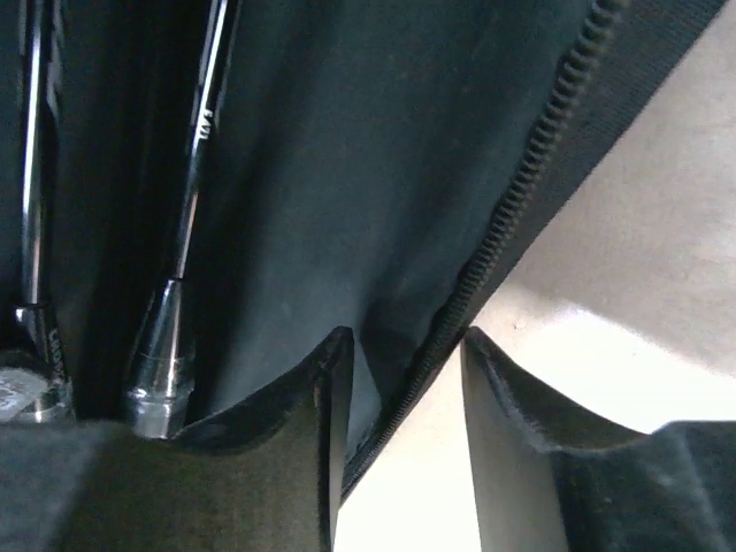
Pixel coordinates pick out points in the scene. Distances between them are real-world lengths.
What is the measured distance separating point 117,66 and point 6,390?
8.7cm

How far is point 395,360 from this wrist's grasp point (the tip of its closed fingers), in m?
0.011

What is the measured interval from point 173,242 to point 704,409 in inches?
6.75

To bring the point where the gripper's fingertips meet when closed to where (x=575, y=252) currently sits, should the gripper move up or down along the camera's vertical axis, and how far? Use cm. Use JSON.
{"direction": "up", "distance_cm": 2.5}

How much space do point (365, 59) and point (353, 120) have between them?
1.6 centimetres

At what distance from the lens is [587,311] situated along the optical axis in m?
0.154

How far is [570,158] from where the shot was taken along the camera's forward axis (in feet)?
0.286

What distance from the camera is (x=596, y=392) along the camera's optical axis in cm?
15.9

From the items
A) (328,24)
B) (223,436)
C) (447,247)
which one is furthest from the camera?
(328,24)

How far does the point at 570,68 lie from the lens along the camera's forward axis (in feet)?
0.256

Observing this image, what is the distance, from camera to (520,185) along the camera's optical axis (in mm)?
92

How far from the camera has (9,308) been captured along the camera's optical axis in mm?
131

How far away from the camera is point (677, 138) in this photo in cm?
12.4

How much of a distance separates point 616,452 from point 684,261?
4.52 inches

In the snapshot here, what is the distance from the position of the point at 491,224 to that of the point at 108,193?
11.2 centimetres

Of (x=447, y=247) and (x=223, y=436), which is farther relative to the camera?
(x=447, y=247)

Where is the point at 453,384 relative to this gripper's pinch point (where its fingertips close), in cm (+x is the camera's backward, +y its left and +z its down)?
(-5.4, -2.3, 2.7)

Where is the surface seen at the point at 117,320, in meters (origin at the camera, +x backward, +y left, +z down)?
(-0.167, 0.080, 0.014)

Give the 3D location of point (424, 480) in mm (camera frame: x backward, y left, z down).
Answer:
(-232, -27, 96)

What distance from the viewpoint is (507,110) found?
0.097 m

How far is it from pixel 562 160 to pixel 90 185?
125mm

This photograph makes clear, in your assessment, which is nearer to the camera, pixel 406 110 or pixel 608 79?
pixel 608 79

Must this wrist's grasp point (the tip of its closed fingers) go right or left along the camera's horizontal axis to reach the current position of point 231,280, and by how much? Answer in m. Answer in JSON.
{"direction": "left", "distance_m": 0.060}

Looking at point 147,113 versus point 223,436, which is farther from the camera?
point 147,113

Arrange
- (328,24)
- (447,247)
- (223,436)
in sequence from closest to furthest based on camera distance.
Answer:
(223,436) < (447,247) < (328,24)

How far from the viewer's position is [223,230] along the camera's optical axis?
0.576 ft

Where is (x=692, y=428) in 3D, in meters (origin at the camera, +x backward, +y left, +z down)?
(-0.033, -0.023, 0.011)
